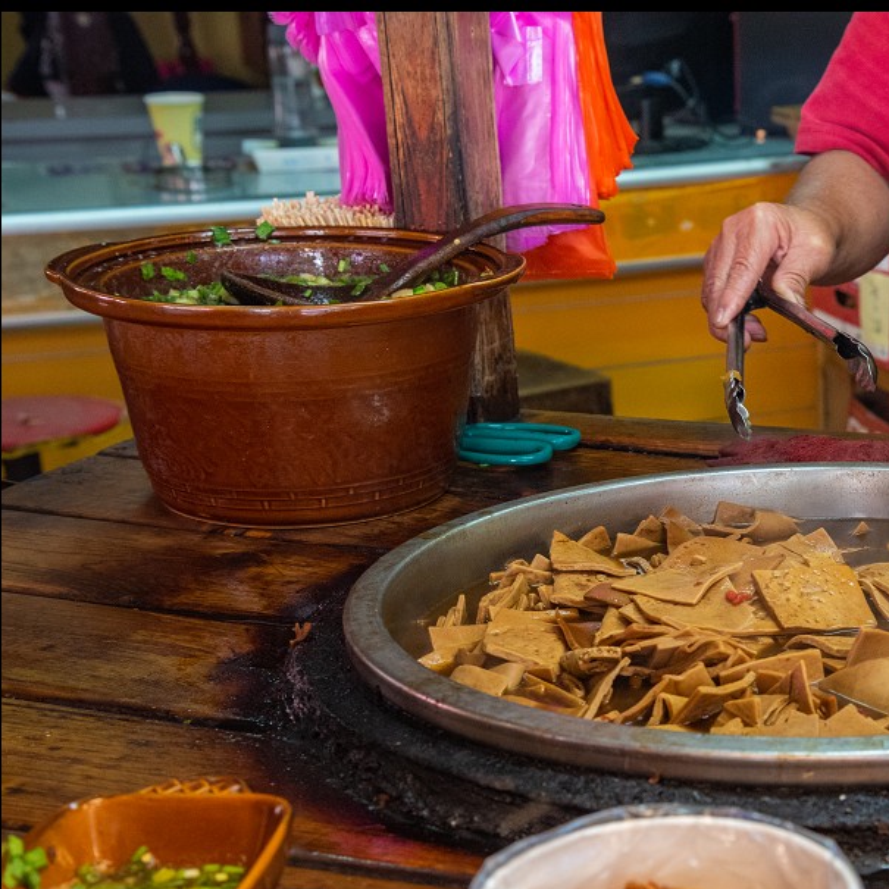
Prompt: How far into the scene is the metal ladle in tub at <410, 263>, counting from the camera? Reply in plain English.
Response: About 1.54 m.

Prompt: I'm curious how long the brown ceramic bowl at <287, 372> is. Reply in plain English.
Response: close to 0.30 m

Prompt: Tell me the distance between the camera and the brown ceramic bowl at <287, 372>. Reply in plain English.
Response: That's 1.46 m.

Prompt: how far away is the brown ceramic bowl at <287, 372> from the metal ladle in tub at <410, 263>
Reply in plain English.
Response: roughly 0.13 m

